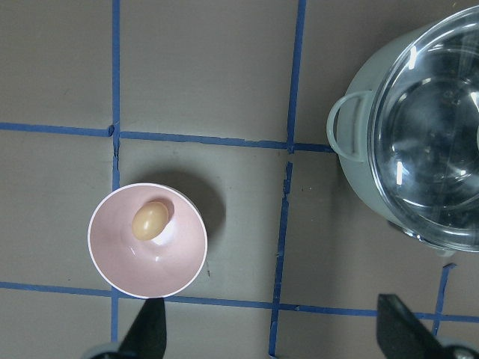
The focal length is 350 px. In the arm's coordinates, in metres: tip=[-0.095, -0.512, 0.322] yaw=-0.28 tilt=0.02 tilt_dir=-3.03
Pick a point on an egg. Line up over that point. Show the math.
Egg: pixel (150, 220)
Going straight down, the gripper lands at: (255, 193)
Error right in the picture ≈ -0.138 m
Error up in the picture ≈ -0.027 m
Picture right, in the arm's axes = (cos(yaw), sin(yaw)) = (cos(-0.28), sin(-0.28)) = (0.961, -0.276)
Picture up, in the arm's axes = (-sin(yaw), cos(yaw)) = (0.276, 0.961)
Move = error right × picture right + error up × picture up = -0.138 × (0.961, -0.276) + (-0.027) × (0.276, 0.961) = (-0.140, 0.012) m
New position = tip + move = (-0.095, -0.512) + (-0.140, 0.012) = (-0.235, -0.500) m
Length of the move = √((-0.140)² + 0.012²) = 0.141 m
Lined up already (within 0.02 m)? 0.141 ≥ 0.02, so no
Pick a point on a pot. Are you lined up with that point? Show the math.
Pot: pixel (405, 120)
Going straight down, the gripper lands at: (255, 193)
Error right in the picture ≈ 0.184 m
Error up in the picture ≈ 0.096 m
Picture right, in the arm's axes = (cos(yaw), sin(yaw)) = (cos(-0.28), sin(-0.28)) = (0.961, -0.276)
Picture up, in the arm's axes = (-sin(yaw), cos(yaw)) = (0.276, 0.961)
Move = error right × picture right + error up × picture up = 0.184 × (0.961, -0.276) + 0.096 × (0.276, 0.961) = (0.203, 0.041) m
New position = tip + move = (-0.095, -0.512) + (0.203, 0.041) = (0.108, -0.471) m
Length of the move = √(0.203² + 0.041²) = 0.207 m
Lined up (within 0.02 m)? 0.207 ≥ 0.02, so no
